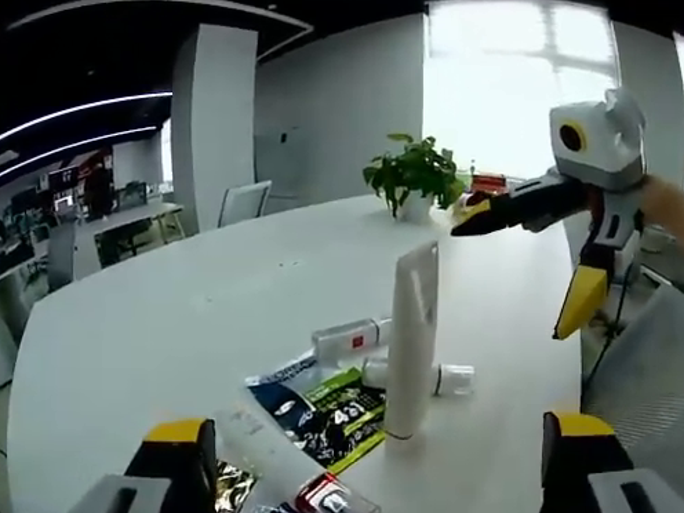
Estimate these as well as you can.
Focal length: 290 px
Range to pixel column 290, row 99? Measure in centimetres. about 315.0 centimeters
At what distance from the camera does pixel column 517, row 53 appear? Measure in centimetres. about 168.8 centimeters
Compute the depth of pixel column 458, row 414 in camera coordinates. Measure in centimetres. about 24.8 centimeters
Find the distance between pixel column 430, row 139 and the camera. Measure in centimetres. about 109.7 centimeters
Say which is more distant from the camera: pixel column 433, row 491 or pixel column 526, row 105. pixel column 526, row 105
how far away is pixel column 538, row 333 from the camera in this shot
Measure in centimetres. about 36.2 centimeters
